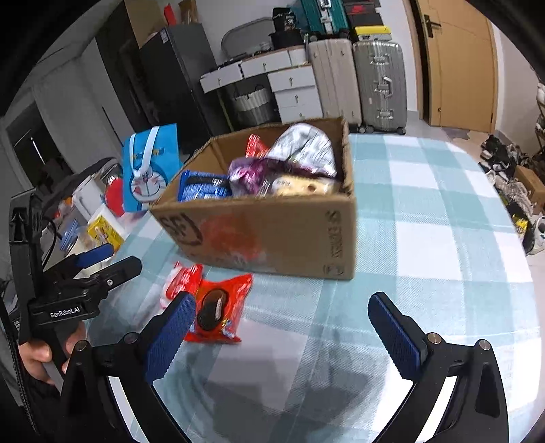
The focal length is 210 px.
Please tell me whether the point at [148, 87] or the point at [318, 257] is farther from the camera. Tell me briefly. My answer is the point at [148, 87].
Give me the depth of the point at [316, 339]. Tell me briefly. I'd say 16 cm.
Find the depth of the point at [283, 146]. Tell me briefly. Estimated at 18 cm.
